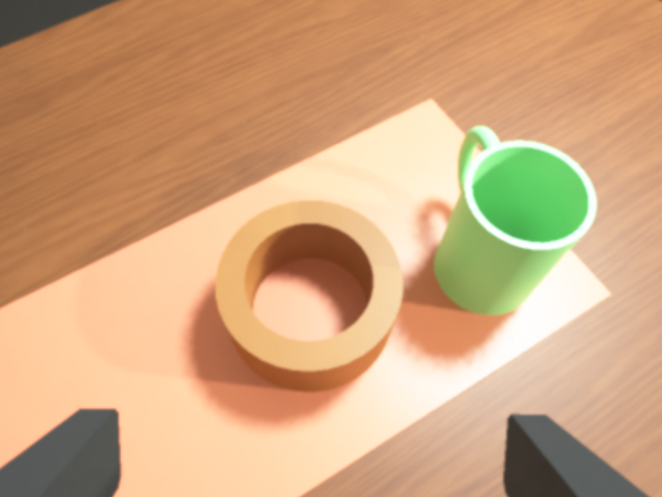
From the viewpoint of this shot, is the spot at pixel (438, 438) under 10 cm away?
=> no
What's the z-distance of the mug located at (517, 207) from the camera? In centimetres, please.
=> Its depth is about 36.5 cm.
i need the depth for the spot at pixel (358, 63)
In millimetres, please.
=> The depth is 474 mm.
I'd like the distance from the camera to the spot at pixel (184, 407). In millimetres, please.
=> 335 mm, roughly.
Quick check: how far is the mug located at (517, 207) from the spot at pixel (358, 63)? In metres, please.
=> Just about 0.196 m.
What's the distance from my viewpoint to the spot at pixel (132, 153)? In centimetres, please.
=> Roughly 42.5 cm.
